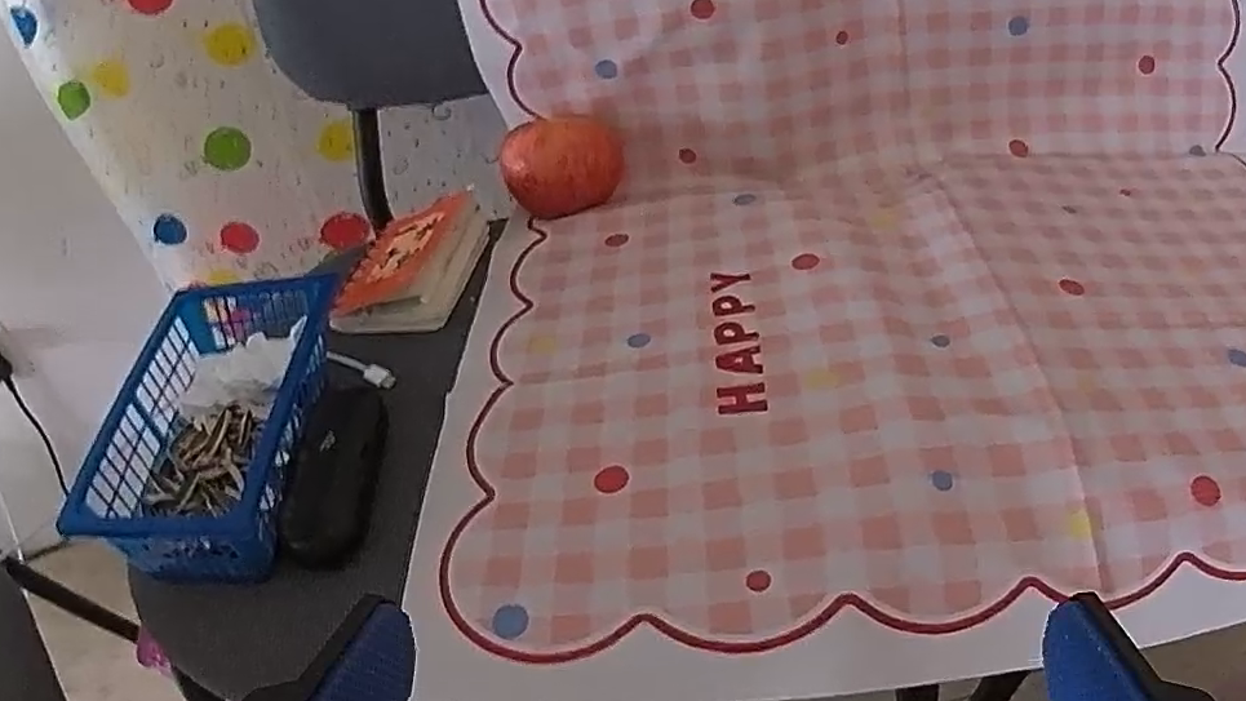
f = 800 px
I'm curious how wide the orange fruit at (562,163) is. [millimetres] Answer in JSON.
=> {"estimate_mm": 84}
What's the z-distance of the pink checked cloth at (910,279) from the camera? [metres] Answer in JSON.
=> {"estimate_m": 0.419}
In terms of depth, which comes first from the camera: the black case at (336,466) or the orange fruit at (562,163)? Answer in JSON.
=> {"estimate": "black case"}
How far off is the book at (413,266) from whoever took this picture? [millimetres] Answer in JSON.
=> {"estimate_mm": 435}
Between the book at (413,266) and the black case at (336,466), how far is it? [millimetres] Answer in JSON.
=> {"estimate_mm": 149}
